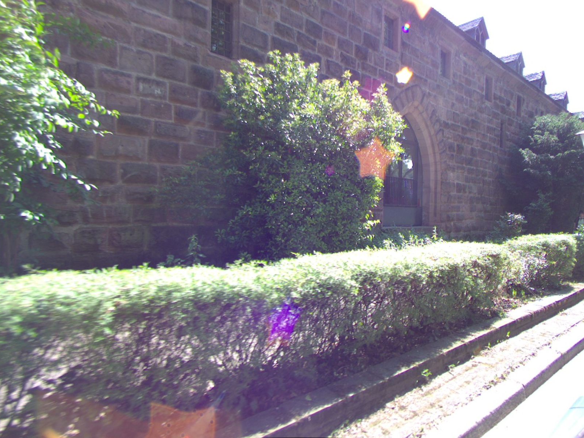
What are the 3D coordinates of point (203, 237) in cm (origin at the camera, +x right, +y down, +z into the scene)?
(-192, 39, 794)

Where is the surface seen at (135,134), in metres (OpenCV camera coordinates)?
(-3.01, -1.58, 7.06)

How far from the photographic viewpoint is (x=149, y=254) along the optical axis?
7252 millimetres

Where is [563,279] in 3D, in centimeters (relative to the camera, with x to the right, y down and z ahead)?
(533, 115, 698)

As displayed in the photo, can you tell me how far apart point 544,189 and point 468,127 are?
481cm

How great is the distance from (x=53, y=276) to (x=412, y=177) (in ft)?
43.7

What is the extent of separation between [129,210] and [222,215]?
1982 millimetres

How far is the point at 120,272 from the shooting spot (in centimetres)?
696

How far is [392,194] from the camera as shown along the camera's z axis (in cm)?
1328

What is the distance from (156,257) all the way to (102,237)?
3.54 feet

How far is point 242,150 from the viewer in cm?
850

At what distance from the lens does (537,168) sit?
17.8 m

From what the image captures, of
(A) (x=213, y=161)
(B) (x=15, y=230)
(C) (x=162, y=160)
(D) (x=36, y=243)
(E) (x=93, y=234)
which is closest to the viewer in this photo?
(B) (x=15, y=230)

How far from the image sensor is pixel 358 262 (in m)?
8.28

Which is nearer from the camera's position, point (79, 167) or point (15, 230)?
point (15, 230)

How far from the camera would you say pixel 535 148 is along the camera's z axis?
19.8m

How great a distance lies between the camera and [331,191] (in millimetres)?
7524

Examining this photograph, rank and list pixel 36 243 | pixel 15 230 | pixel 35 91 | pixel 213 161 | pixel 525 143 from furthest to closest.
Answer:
pixel 525 143 → pixel 213 161 → pixel 36 243 → pixel 15 230 → pixel 35 91

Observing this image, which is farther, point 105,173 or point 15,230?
point 105,173

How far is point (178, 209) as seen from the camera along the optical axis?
7589 millimetres

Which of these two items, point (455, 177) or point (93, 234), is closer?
point (93, 234)

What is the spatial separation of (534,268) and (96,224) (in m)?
7.41

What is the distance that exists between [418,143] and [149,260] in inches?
444
